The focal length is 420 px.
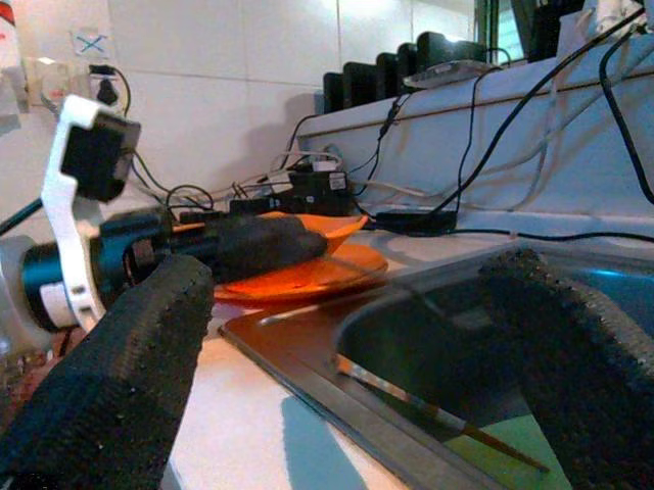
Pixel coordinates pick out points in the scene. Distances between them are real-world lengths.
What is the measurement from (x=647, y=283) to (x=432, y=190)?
37.3 centimetres

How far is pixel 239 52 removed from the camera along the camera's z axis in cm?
91.6

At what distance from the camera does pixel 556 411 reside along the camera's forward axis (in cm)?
7.4

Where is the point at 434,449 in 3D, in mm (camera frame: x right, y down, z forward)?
(40, 80, 154)

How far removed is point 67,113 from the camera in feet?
0.63

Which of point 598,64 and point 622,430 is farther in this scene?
point 598,64

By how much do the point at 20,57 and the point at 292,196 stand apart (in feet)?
1.71

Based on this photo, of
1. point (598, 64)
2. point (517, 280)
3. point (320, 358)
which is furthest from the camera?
point (598, 64)

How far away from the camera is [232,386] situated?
229mm

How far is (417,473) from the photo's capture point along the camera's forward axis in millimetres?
144

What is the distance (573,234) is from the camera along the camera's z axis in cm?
51.6

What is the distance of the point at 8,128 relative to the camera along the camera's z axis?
2.363 feet

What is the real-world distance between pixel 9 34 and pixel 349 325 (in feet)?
2.54

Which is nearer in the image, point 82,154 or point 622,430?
point 622,430

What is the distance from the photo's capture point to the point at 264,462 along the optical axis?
164mm

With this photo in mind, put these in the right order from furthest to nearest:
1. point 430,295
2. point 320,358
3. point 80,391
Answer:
1. point 430,295
2. point 320,358
3. point 80,391

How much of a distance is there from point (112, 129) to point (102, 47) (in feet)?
2.41

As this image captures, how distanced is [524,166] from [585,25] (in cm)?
18.0

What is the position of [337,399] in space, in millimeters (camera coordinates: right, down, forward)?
(5, 78, 198)

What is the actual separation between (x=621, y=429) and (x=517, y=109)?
52.6 centimetres

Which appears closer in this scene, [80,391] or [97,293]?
[80,391]

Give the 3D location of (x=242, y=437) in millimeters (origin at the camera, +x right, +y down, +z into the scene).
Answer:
(-38, 88, 181)

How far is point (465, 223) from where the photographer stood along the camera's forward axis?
0.64 meters
